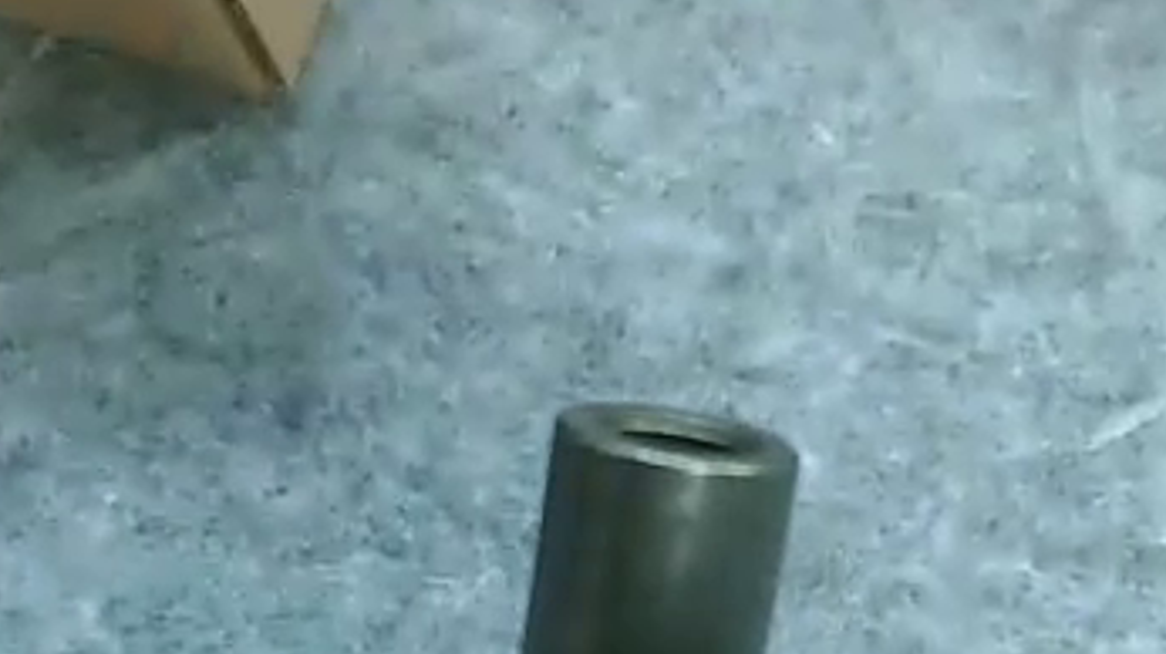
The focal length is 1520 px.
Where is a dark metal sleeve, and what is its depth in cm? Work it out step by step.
Location: (668, 507)
Edges: (530, 614), (764, 648)
Span in the image = √((764 - 530)² + (648 - 614)²) = 236 px
Physical span ≈ 1.7 cm
Distance = focal length · physical span / span in the image = 1520 · 1.7 / 236 = 10.9 cm
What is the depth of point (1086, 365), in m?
0.19
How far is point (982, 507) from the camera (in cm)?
18.4
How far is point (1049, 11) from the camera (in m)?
0.20
